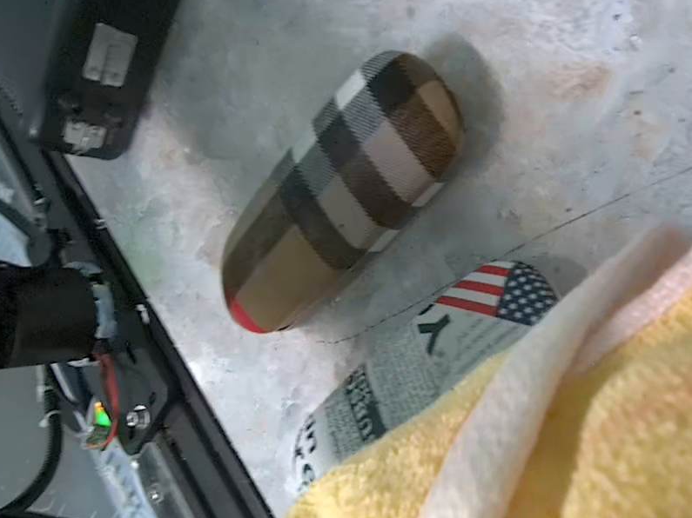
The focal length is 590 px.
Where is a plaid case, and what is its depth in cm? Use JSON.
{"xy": [344, 195], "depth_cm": 26.5}
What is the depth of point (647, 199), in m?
0.232
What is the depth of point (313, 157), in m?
0.269
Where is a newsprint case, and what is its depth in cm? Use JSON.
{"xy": [431, 355], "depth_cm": 24.6}
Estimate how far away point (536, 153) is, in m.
0.256
